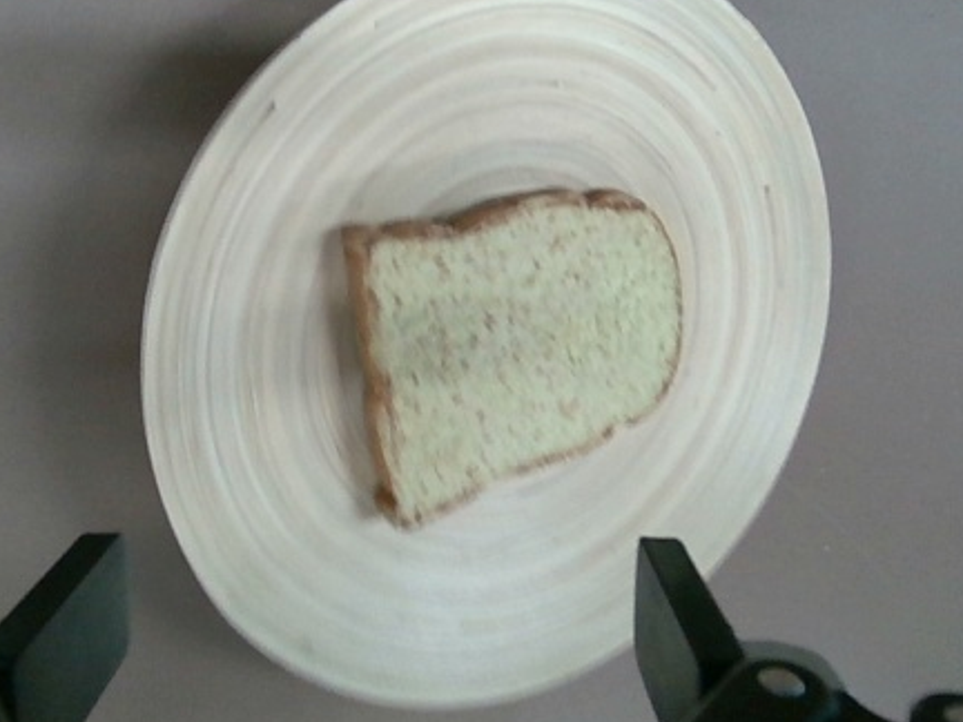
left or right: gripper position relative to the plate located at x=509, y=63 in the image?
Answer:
Left
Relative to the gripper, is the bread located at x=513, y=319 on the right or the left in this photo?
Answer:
Right
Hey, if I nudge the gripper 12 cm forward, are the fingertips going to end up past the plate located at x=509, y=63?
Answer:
Nope
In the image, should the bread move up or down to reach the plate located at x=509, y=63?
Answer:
Up
